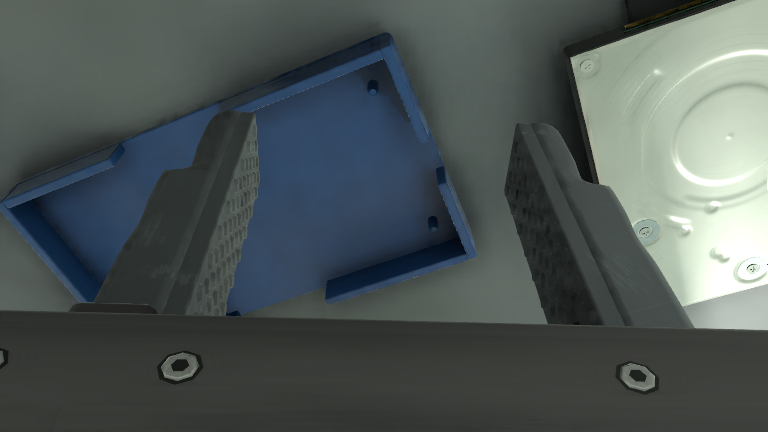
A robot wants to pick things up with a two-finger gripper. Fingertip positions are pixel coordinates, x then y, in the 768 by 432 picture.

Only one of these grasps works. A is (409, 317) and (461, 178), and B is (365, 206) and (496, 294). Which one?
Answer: B

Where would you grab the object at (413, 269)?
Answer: [[346, 209], [486, 300]]

